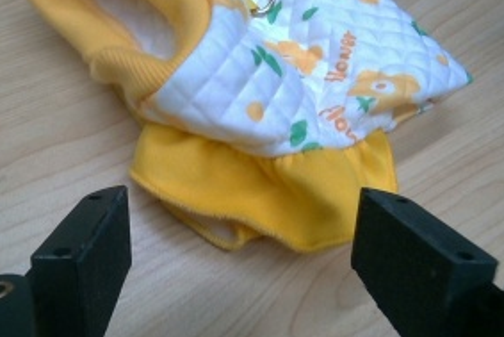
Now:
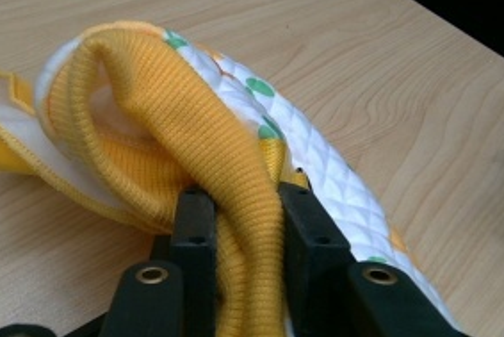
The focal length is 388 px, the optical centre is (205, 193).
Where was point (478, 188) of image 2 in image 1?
[502, 21]
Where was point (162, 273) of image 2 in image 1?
on the gripper
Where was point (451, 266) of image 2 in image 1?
hidden
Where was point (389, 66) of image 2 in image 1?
out of view
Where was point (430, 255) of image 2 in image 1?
hidden
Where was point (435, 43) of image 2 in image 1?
out of view
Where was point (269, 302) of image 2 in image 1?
out of view
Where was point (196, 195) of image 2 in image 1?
out of view
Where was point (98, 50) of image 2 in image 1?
out of view
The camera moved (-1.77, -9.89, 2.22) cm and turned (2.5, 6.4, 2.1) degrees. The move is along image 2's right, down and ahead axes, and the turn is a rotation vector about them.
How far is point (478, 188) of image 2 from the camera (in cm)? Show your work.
In image 1: (502, 21)
Lens distortion: small
Corrected for the turn = (502, 21) rotated by (-2.5, -6.4, -2.1) degrees = (429, 43)
Disparity in y = 43 - 188 = -145 px
Pixels from centre = 43 - 193 = -150 px
Depth = (focal length × move down - pixels from centre × move ahead) / disparity = (388 × (-9.89) - (-150) × 2.22) / (-145) = (-3837.32 - (-333)) / (-145) = -3504.32 / (-145) = 24.2 cm
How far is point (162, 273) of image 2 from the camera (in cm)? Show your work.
In image 1: it moves with the camera, so can't triangulate
Depth ≈ 7.2 cm
